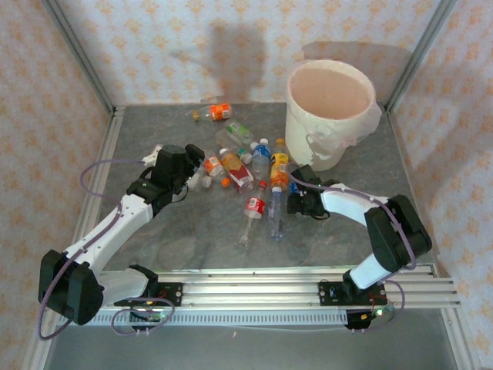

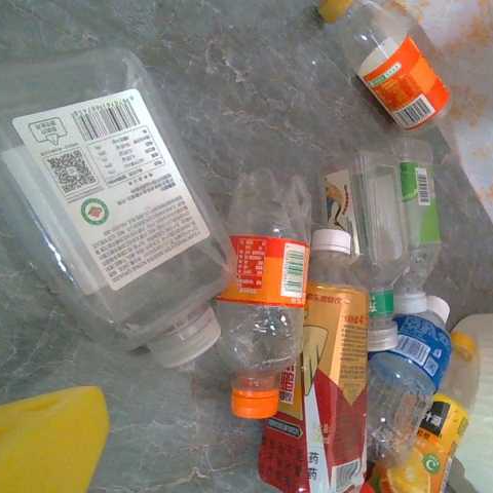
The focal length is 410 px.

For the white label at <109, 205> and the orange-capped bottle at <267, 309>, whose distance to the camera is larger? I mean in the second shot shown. The orange-capped bottle
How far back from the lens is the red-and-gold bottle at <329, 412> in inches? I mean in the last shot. 10.1 inches
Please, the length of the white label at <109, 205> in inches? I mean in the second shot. 3.3 inches
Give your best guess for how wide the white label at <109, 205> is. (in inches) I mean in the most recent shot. 2.3 inches
